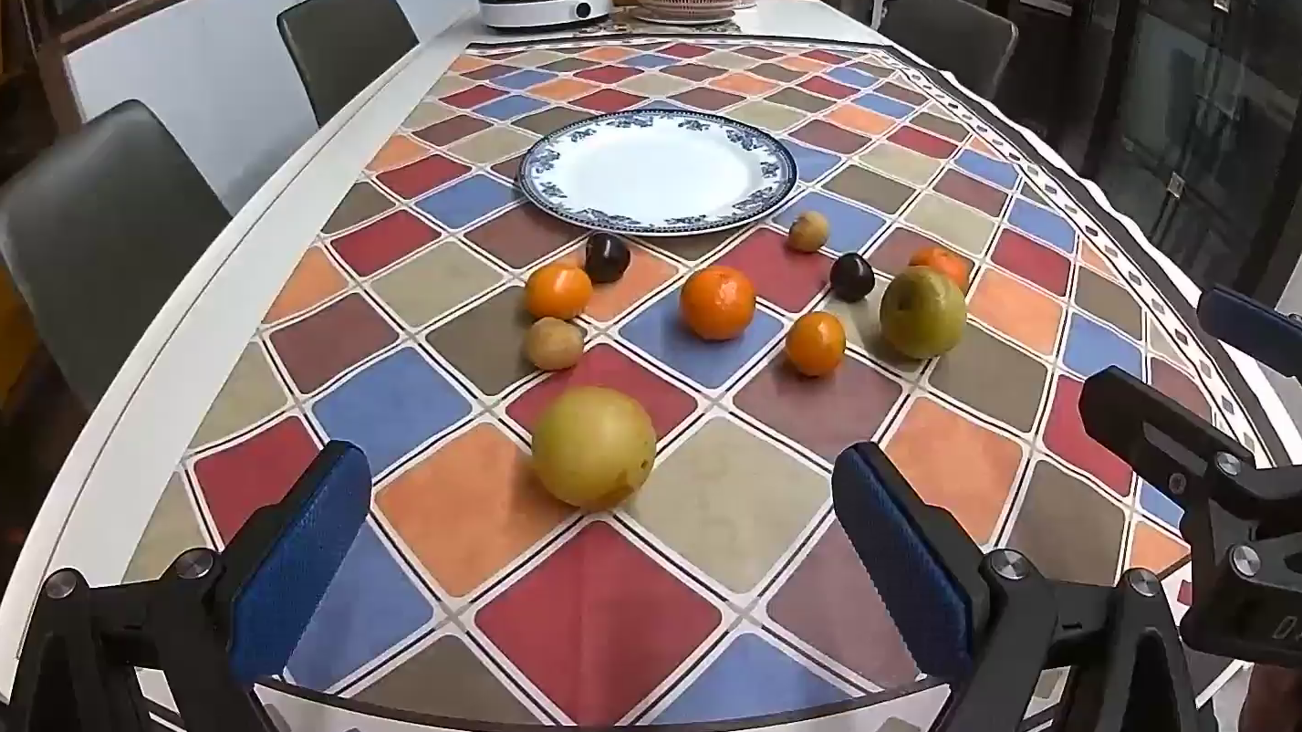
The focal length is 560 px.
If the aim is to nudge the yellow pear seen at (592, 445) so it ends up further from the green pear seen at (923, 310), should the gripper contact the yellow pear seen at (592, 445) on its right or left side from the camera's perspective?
right
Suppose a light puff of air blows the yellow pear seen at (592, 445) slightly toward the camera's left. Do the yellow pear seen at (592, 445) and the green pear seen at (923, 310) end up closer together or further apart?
further apart
